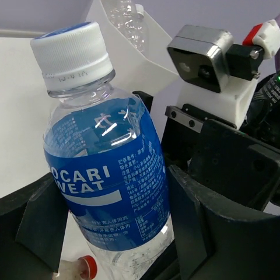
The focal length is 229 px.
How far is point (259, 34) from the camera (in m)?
0.143
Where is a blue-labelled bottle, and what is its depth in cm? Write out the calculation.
Pixel: (107, 193)
Endpoints: (50, 172), (156, 133)
Size in the image = √((156 − 50)² + (172 − 133)²) = 113 px
True size ≈ 5.4 cm
Depth = focal length × true size / size in the image = 229 × 5.4 / 113 = 10.9 cm
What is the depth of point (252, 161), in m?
0.142
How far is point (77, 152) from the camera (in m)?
0.097
